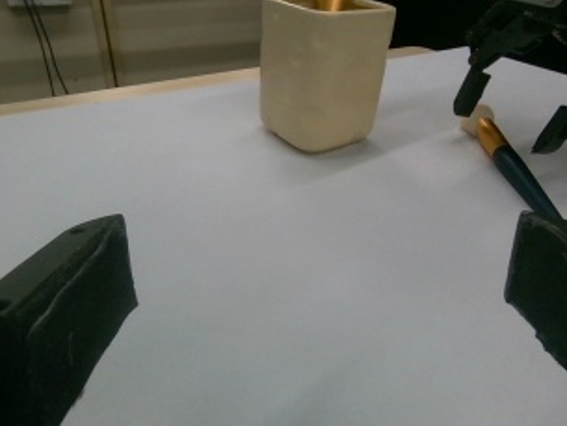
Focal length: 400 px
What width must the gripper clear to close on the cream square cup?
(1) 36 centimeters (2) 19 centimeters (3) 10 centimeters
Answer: 3
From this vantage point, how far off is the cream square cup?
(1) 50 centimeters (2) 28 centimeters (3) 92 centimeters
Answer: 2
